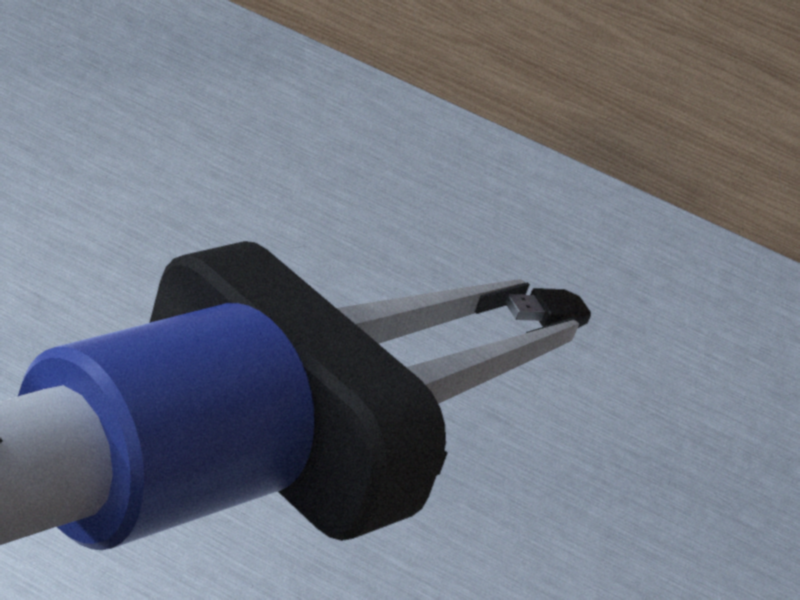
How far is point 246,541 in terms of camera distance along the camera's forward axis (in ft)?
3.30

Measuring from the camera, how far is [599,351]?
1.06 m

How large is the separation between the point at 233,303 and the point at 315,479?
6.7 centimetres

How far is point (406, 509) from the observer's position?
2.248ft

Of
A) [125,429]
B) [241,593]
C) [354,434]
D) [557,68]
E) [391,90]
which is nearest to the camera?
[125,429]

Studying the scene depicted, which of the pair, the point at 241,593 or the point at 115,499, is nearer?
the point at 115,499

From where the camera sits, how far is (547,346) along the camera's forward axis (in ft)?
2.56

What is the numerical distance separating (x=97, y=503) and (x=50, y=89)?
561 millimetres

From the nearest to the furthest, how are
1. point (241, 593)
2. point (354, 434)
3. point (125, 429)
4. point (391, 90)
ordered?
point (125, 429) → point (354, 434) → point (241, 593) → point (391, 90)

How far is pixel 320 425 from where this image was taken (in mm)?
674

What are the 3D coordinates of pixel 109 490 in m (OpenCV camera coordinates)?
(-0.091, 0.060, 0.632)

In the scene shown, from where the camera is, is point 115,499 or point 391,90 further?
point 391,90

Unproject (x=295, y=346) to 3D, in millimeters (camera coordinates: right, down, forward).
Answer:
(-35, 16, 679)

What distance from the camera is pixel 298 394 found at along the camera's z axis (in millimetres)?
666

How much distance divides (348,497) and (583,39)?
133.0 cm

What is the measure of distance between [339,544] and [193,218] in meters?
0.21

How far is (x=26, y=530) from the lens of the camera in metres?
0.62

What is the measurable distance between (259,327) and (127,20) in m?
0.55

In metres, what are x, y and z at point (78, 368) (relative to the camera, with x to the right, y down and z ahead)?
(-0.101, 0.021, 0.631)

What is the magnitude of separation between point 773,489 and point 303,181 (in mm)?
308

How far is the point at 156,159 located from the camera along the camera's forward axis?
1.13 meters

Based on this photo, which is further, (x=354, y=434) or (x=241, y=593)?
(x=241, y=593)

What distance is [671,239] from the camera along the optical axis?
109.9 cm
